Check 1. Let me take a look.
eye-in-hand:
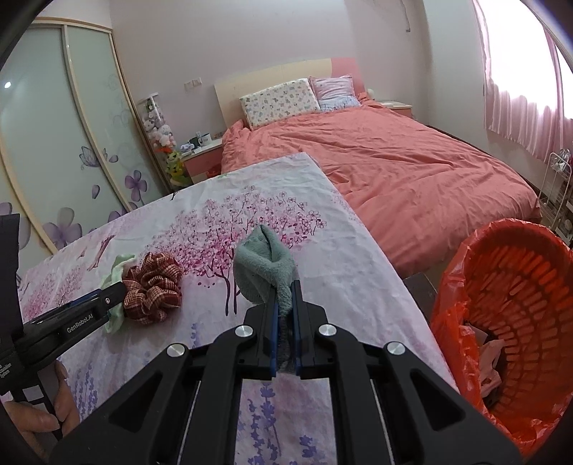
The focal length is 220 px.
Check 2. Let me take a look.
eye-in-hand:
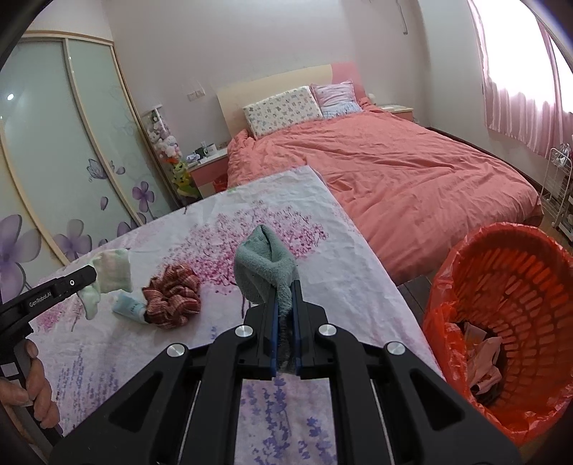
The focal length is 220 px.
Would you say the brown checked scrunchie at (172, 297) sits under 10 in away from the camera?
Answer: yes
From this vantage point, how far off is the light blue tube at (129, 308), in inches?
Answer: 8.5 in
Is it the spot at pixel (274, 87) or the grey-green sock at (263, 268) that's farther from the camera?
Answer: the spot at pixel (274, 87)
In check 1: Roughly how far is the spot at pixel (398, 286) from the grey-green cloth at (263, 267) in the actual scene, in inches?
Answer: 4.3 in
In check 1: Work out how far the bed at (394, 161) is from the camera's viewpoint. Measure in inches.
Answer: 33.8 in
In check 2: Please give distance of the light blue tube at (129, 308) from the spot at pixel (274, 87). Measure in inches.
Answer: 85.6 in
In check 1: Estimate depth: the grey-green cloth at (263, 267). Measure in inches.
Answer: 4.6 in
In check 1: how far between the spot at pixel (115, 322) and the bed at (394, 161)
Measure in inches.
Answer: 40.8 in
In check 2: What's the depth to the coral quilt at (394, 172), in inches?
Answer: 33.1 in
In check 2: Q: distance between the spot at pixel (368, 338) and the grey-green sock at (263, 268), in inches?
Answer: 4.2 in
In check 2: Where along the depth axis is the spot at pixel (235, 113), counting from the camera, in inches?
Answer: 73.4 in
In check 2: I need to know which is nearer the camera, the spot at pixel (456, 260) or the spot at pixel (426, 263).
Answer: the spot at pixel (456, 260)
